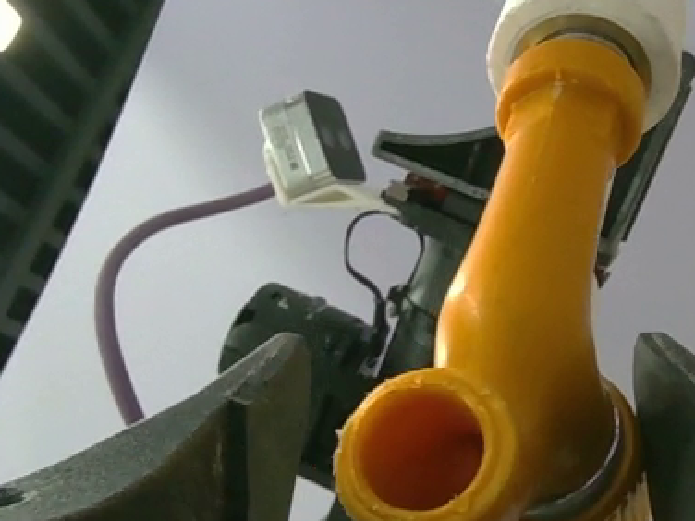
<question>Which is nearest the camera out of the orange faucet seen at [529, 257] and the spot at [54, 8]? Tell me briefly.</question>
<answer>The orange faucet seen at [529, 257] is closer to the camera.</answer>
<question>Give the 3D distance separating the spot at [54, 8] and the orange faucet seen at [529, 257]. Report lengths in cm. Tell me briefly.</question>
<answer>Around 262.3 cm.</answer>
<question>Please report the distance between the lens and the spot at [217, 472]. Report lengths in cm. Tell me briefly.</question>
<answer>Roughly 10.0 cm.</answer>
